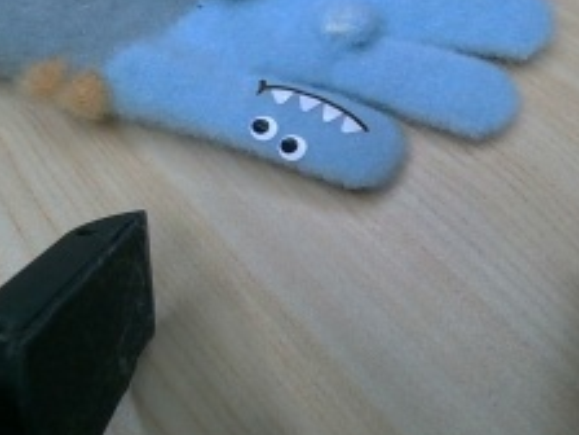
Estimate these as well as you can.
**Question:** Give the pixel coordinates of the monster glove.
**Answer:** column 275, row 32

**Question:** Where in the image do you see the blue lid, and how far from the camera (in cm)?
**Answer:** I can't spot any blue lid.

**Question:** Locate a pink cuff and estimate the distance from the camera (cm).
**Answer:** I can't tell, because I don't see any pink cuff.

